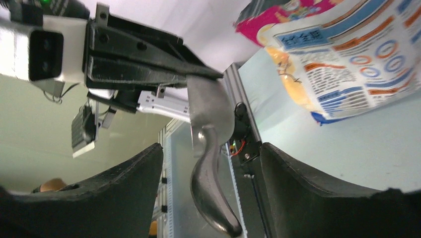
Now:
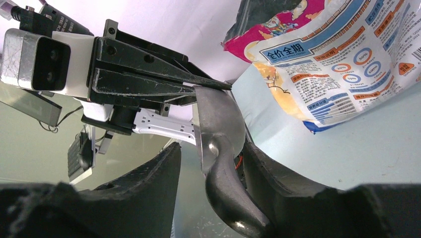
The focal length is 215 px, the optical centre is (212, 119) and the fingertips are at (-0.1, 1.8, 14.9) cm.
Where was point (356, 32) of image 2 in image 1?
[383, 22]
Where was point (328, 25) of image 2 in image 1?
[353, 11]
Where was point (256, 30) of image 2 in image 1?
[273, 12]
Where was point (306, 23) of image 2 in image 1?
[329, 7]
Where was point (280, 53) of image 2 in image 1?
[296, 39]
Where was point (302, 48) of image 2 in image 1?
[320, 36]
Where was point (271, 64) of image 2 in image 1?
[284, 50]
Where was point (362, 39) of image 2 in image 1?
[388, 30]
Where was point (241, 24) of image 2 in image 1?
[256, 3]
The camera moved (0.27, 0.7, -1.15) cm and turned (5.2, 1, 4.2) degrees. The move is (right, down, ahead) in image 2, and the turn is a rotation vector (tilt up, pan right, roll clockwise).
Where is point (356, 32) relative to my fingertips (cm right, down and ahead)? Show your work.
Match in image 1: (383, 22)
Lens distortion: small
Corrected for the turn = (383, 22) rotated by (-5.2, -1, -4.2) degrees = (364, 34)
Shift in x = 364 - 356 = 8 px, too small to triangulate
Depth: about 26.9 cm
Right of the camera: about 18.3 cm
Down from the camera: about -11.0 cm
Offset = (right, down, depth) - fingertips = (18.3, -11.0, 26.9) - (-0.1, 1.8, 14.9) = (18.4, -12.8, 12.0) cm
Would the fingertips close on that exact spot? no
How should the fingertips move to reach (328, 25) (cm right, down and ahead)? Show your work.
Match in image 1: (353, 11)
Lens distortion: small
Corrected for the turn = (353, 11) rotated by (-5.2, -1, -4.2) degrees = (335, 26)
Shift in x = 335 - 328 = 7 px, too small to triangulate
Depth: about 26.0 cm
Right of the camera: about 14.3 cm
Down from the camera: about -11.6 cm
Offset = (right, down, depth) - fingertips = (14.3, -11.6, 26.0) - (-0.1, 1.8, 14.9) = (14.4, -13.4, 11.1) cm
Would the fingertips close on that exact spot? no
